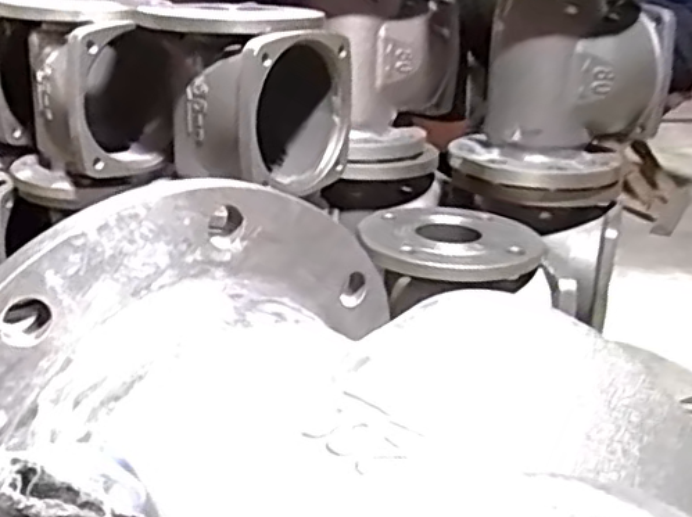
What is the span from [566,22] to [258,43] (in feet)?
1.088

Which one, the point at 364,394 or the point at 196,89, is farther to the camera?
the point at 196,89

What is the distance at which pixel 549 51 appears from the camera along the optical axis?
33.25 inches

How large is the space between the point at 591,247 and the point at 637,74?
188mm

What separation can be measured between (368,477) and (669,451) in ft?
0.394

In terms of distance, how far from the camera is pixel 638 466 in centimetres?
31.5

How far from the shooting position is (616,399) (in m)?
0.325

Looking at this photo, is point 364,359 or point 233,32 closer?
point 364,359

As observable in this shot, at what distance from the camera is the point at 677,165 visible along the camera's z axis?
73.45 inches

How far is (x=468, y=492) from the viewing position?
0.291 meters

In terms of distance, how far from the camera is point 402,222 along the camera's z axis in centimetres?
82.5

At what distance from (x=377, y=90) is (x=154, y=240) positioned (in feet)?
1.997

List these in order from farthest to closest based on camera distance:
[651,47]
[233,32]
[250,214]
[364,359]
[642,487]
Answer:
[651,47] > [233,32] > [250,214] > [364,359] > [642,487]

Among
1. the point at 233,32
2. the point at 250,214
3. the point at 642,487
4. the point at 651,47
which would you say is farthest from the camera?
the point at 651,47

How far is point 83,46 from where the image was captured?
0.780m

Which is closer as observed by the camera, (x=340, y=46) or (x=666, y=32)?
(x=340, y=46)

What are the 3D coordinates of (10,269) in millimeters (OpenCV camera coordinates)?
(-151, 5, 369)

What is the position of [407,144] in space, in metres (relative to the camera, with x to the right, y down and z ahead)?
(0.071, -0.133, 0.963)

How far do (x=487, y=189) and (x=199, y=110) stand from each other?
31.7cm

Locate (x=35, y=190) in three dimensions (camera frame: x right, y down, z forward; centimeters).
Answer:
(-33.9, -7.4, 89.5)

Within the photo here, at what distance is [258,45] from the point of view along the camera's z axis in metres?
0.713

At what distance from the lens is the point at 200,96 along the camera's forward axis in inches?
30.24
